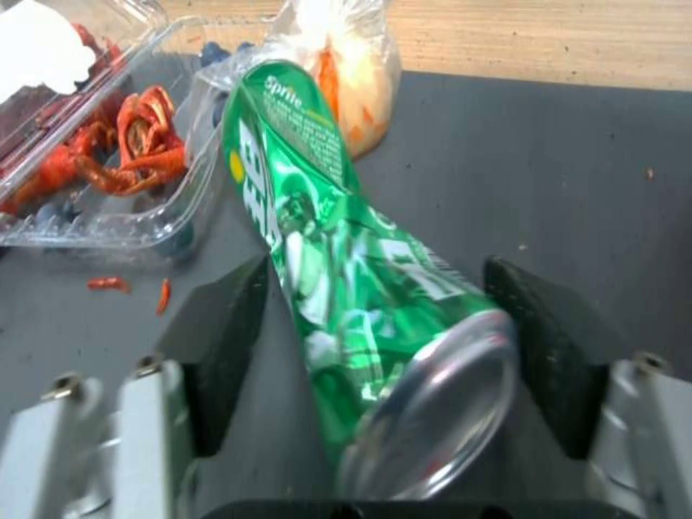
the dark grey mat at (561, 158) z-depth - 19.8 cm
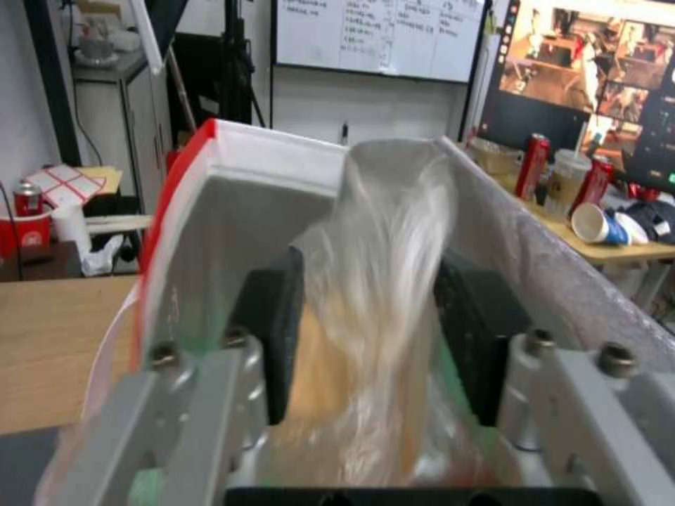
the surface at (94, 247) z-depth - 96.8 cm
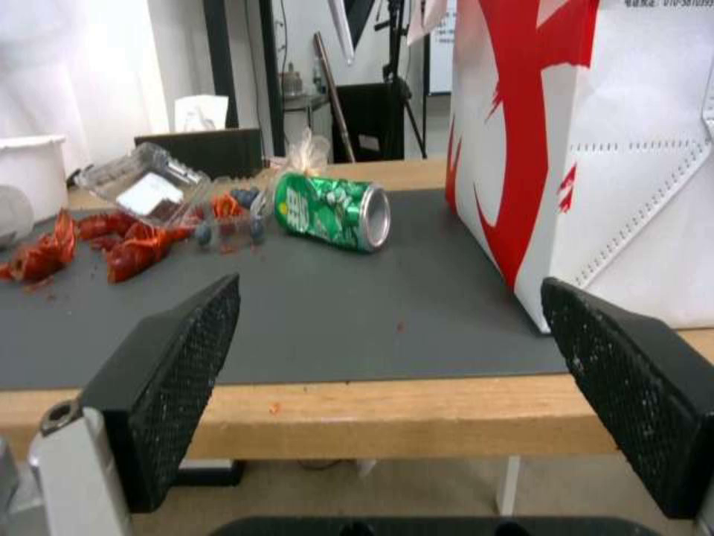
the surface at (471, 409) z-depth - 20.8 cm
